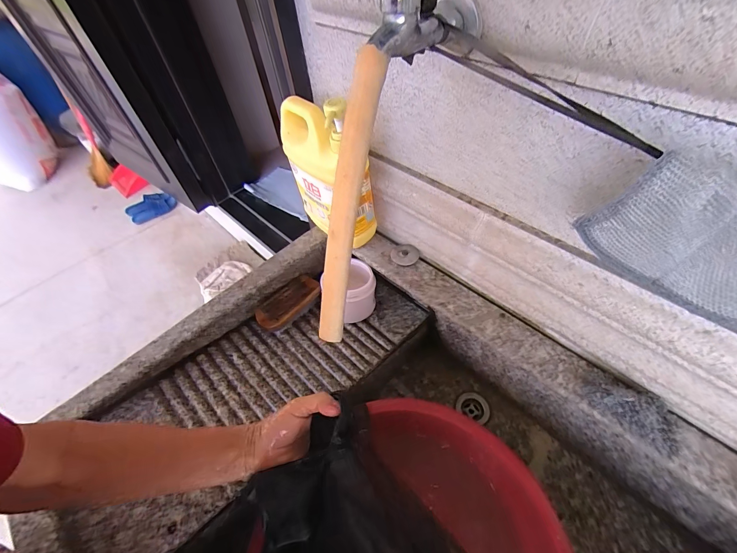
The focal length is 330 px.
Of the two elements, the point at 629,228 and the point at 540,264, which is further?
the point at 540,264

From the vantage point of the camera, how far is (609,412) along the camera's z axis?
38.4cm

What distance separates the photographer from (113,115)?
132.0 cm

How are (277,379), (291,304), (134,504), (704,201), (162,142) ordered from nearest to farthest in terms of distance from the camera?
(704,201)
(134,504)
(277,379)
(291,304)
(162,142)

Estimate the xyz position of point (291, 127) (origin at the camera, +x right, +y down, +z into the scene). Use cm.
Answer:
(-11.3, -21.8, 48.1)

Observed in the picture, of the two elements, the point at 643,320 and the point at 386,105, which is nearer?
the point at 643,320

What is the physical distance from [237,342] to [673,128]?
589mm

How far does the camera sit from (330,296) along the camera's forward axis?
0.307 metres

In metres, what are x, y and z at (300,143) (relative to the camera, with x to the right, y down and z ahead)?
(-0.099, -0.194, 0.479)

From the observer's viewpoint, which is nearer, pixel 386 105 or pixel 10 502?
pixel 10 502

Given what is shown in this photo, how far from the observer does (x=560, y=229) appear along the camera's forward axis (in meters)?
0.351

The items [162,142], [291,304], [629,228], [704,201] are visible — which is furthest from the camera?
[162,142]

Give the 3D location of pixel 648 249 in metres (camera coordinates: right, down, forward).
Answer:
(0.200, -0.019, 0.234)

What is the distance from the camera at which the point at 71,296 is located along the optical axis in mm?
1558

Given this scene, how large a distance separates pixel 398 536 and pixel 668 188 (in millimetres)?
310

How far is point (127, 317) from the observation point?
4.917 feet

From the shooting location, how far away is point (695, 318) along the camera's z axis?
0.305m

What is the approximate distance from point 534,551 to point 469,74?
21.40 inches

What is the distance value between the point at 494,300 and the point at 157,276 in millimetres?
1639

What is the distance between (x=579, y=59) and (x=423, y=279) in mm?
344

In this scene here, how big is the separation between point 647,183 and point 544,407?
0.447 metres

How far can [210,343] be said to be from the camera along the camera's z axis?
55.1 cm

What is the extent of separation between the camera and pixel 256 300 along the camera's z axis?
1.886 ft
